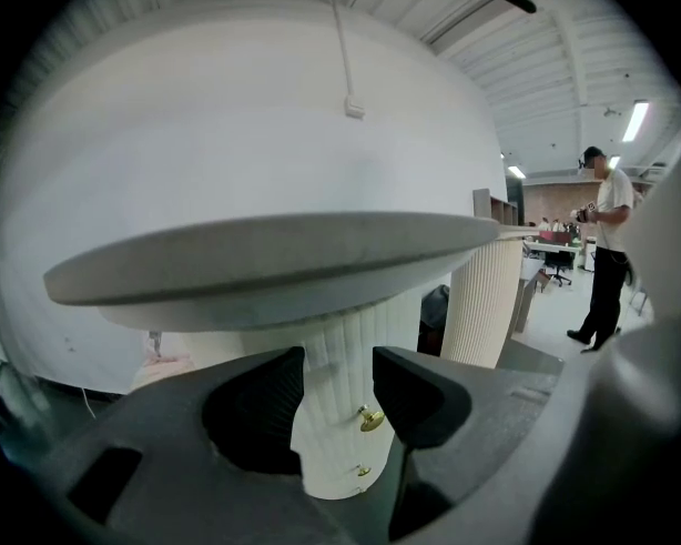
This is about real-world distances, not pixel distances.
Question: Quick check: how far is the point at (223,215) from the point at (296,145)? Answer in a sentence.
Answer: The 3D distance between the point at (223,215) and the point at (296,145) comes to 37.8 centimetres.

Question: Distance of the point at (423,334) from the lens? Answer in a sentence.
Answer: As far as I can tell, the point at (423,334) is 96.9 centimetres from the camera.

Question: Can you tell how much farther the camera is from the point at (460,357) than from the point at (241,177)? Answer in a sentence.
Answer: The point at (460,357) is more remote from the camera than the point at (241,177) by 12.3 centimetres.

Question: delta depth the point at (476,182) vs the point at (296,145)? Answer in a sentence.
Answer: The depth of the point at (476,182) minus the depth of the point at (296,145) comes out to 51.8 centimetres.

Question: what is distance between the point at (423,334) and the point at (476,182)
Answer in a sentence.
Answer: Between the point at (423,334) and the point at (476,182), the distance is 129.7 centimetres.

